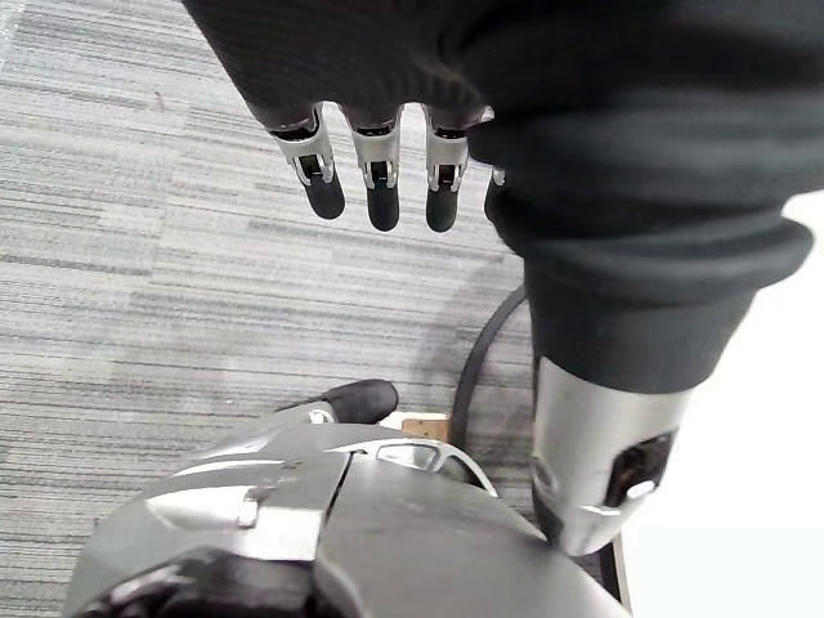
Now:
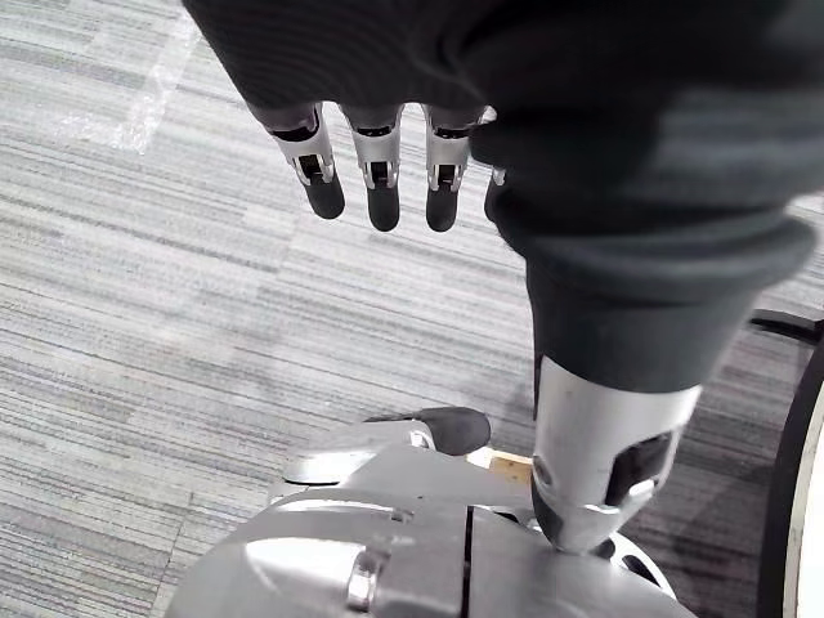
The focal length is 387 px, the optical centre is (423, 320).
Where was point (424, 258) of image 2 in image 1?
[311, 239]
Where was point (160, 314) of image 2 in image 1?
[20, 340]
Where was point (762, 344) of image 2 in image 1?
hidden
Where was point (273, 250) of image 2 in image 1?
[141, 251]
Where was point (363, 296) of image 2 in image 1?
[251, 287]
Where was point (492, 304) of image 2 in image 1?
[385, 276]
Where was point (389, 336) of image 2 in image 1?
[285, 323]
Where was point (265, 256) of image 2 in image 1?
[133, 259]
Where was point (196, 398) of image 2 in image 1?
[80, 422]
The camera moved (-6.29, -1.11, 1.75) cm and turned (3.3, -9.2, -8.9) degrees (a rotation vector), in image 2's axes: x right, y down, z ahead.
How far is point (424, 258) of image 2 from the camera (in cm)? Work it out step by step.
Same point in image 1: (311, 239)
Lens distortion: small
With the camera's turn undone = (311, 239) rotated by (-3.3, 9.2, 8.9) degrees = (388, 253)
Disparity in x = 388 − 424 = -36 px
Pixels from centre = 388 − 423 = -35 px
Depth = (focal length × move right − pixels from centre × move ahead) ÷ disparity = (387 × (-6.29) − (-35) × 1.75) ÷ (-36) = (-2434.23 − (-61.25)) ÷ (-36) = -2372.98 ÷ (-36) = 65.9 cm
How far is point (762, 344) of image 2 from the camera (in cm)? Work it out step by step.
Same point in image 1: hidden, so can't triangulate
Depth by eye ≈ 66.8 cm
